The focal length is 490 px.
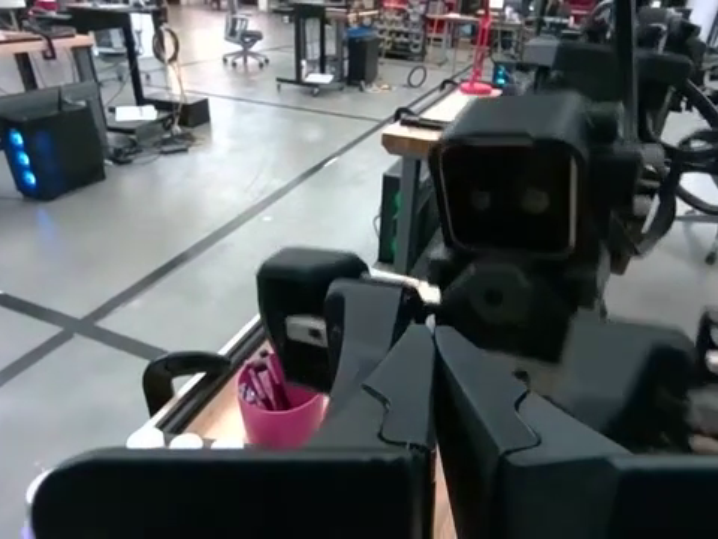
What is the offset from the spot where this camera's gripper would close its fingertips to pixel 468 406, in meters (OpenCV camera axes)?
(0.000, 0.001, -0.036)

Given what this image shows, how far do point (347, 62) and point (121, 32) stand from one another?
8.701 feet

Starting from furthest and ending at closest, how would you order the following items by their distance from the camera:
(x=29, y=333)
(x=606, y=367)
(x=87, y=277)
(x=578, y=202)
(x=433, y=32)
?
1. (x=433, y=32)
2. (x=87, y=277)
3. (x=29, y=333)
4. (x=578, y=202)
5. (x=606, y=367)

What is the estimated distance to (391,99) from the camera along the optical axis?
5.768m

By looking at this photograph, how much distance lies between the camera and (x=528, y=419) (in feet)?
0.209

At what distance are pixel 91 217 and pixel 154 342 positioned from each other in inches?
52.83

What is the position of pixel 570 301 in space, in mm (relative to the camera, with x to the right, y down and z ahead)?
(73, 11, 163)

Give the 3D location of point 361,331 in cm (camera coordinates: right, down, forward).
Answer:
(0.1, 2.0, 15.4)

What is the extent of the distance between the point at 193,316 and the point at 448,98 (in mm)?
1418

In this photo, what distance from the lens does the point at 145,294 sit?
2251 mm

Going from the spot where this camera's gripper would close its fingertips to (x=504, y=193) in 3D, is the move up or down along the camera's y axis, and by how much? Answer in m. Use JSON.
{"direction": "up", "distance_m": 0.045}

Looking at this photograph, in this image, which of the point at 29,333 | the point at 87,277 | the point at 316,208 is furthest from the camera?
the point at 316,208

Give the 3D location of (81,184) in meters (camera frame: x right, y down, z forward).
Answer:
(-1.832, -0.560, 3.295)

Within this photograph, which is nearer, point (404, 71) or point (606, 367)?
point (606, 367)

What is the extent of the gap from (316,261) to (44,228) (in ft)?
10.216

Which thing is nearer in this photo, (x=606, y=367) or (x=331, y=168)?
(x=606, y=367)

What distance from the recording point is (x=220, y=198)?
3.218m

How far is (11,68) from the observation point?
339.4cm

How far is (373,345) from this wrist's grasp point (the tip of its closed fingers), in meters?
0.042

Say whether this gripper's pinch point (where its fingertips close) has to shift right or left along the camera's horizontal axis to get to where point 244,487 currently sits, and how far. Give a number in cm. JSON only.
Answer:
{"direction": "left", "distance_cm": 2.4}

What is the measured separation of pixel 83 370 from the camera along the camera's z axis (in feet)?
5.961

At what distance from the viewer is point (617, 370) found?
0.120 meters

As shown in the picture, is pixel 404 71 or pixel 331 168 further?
pixel 404 71

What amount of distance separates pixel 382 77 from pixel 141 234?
4.444m

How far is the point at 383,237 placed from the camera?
2352mm

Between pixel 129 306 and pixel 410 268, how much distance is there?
1239 millimetres

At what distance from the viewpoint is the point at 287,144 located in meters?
4.282
